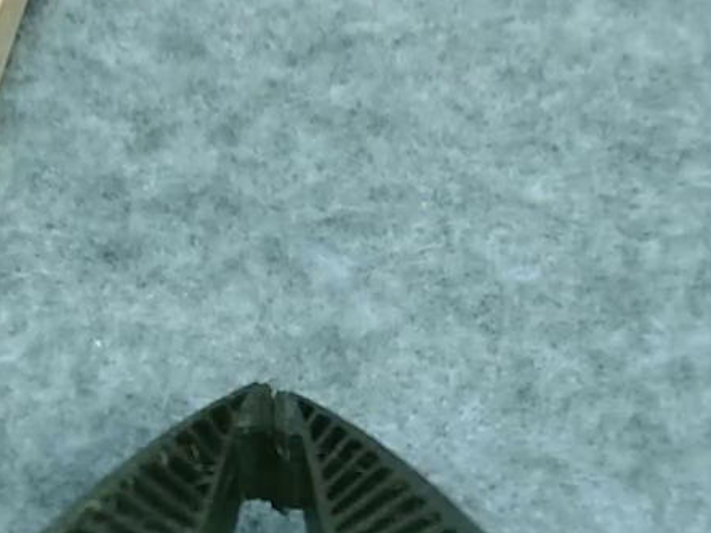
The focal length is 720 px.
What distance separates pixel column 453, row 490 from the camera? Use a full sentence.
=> The range from the camera to pixel column 453, row 490 is 138 mm.
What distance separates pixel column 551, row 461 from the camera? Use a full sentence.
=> The range from the camera to pixel column 551, row 461 is 139 mm.
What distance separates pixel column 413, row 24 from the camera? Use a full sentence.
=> The range from the camera to pixel column 413, row 24 is 158 mm.
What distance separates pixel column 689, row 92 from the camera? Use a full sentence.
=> The range from the camera to pixel column 689, row 92 is 154 mm.
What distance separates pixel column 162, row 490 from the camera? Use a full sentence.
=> The range from the camera to pixel column 162, row 490 is 97 mm.
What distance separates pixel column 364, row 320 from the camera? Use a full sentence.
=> The range from the camera to pixel column 364, row 320 is 144 mm.
